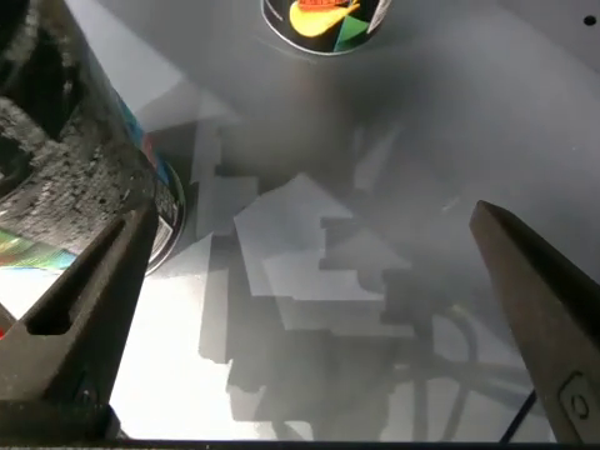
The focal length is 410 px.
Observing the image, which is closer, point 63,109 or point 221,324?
point 63,109

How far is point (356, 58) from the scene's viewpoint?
9.23 inches

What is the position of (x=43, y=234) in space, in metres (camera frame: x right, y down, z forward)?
(-0.068, 0.002, 0.105)

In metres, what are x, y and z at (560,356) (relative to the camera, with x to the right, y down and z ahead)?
(0.053, 0.027, 0.085)

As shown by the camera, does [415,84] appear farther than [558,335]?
Yes

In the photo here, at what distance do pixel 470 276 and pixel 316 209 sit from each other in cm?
8.4

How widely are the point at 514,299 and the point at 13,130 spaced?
116mm

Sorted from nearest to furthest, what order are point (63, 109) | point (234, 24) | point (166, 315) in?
point (63, 109) → point (166, 315) → point (234, 24)

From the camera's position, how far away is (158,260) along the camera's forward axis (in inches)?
7.28

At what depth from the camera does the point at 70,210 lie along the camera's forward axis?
105 millimetres

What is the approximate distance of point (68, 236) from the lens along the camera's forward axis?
0.113m

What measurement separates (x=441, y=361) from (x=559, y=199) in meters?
0.113

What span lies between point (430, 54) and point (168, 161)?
0.164 meters

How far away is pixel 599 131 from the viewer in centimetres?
23.9

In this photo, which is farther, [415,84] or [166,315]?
[415,84]

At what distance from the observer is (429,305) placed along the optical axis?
20.0cm

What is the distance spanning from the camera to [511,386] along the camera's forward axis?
0.635 feet

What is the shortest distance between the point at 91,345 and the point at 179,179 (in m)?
0.133

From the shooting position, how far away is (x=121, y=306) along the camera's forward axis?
0.307 feet

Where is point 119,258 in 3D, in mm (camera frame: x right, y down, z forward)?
(-42, 8, 93)

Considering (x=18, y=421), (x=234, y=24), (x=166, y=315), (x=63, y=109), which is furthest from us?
(x=234, y=24)

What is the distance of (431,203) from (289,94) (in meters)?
0.096

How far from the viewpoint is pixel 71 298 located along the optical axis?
83 millimetres
